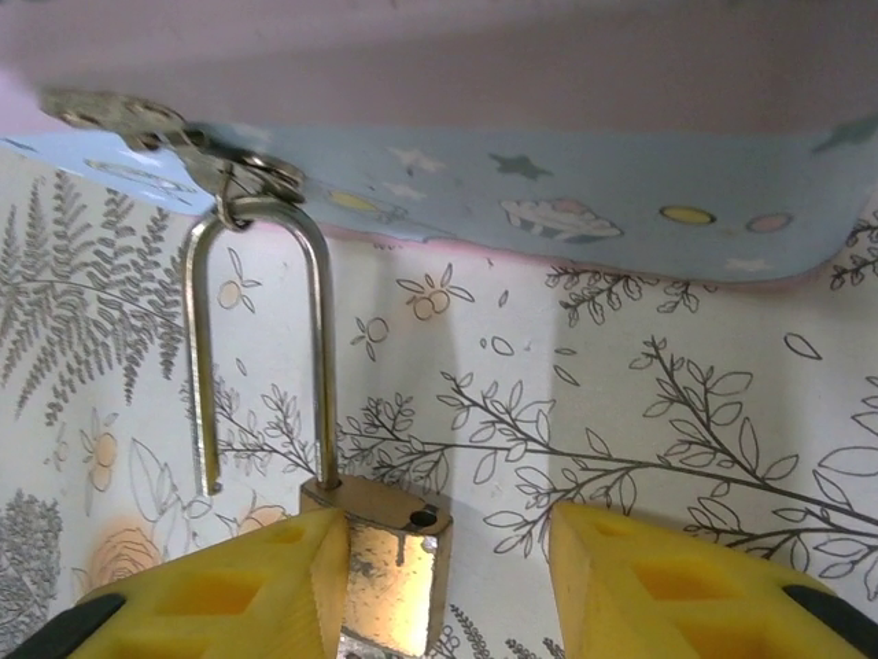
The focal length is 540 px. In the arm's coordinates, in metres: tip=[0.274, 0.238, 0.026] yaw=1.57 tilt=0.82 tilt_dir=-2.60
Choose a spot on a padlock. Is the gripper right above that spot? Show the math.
Padlock: at (390, 570)
Spot straight below the gripper: (450, 533)
Gap right in the picture ~ -0.010 m
Gap up in the picture ~ -0.007 m
Picture right, in the arm's axes = (cos(yaw), sin(yaw)) = (cos(1.57), sin(1.57)) = (0.001, 1.000)
Picture up, in the arm's axes = (-sin(yaw), cos(yaw)) = (-1.000, 0.001)
Move = gap right * picture right + gap up * picture up = -0.010 * (0.001, 1.000) + (-0.007) * (-1.000, 0.001) = (0.007, -0.010) m
New position = tip + move = (0.274, 0.238) + (0.007, -0.010) = (0.281, 0.228) m
Distance to move = sqrt(0.007**2 + (-0.010)**2) = 0.012 m
Lined up (within 0.02 m)? 0.012 < 0.02, so yes
